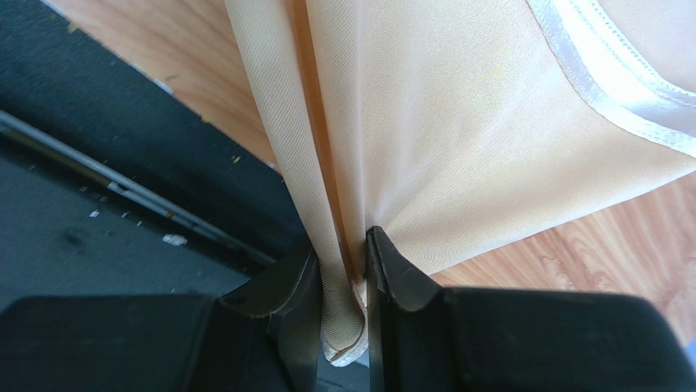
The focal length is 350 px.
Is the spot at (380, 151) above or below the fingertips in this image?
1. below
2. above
2
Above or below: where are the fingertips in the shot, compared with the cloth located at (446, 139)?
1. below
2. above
1
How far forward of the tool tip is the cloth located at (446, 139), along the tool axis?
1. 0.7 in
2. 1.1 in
2
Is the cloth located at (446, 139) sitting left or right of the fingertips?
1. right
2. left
1
